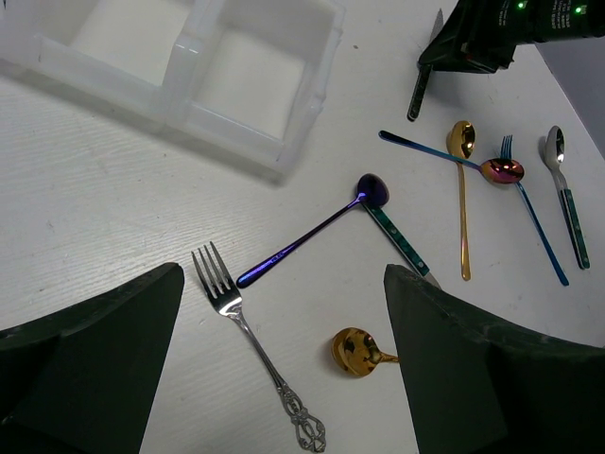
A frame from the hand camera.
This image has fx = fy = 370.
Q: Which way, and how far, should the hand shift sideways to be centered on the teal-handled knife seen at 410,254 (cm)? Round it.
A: right: 13
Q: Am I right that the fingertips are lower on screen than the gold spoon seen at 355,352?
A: no
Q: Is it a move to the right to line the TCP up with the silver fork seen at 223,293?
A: no
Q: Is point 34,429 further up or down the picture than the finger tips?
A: down
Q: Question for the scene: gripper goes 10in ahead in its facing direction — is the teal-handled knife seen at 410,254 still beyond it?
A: no
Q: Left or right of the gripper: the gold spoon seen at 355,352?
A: right
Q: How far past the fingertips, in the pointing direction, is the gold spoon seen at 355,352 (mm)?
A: 43
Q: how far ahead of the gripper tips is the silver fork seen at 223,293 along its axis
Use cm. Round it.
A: 8
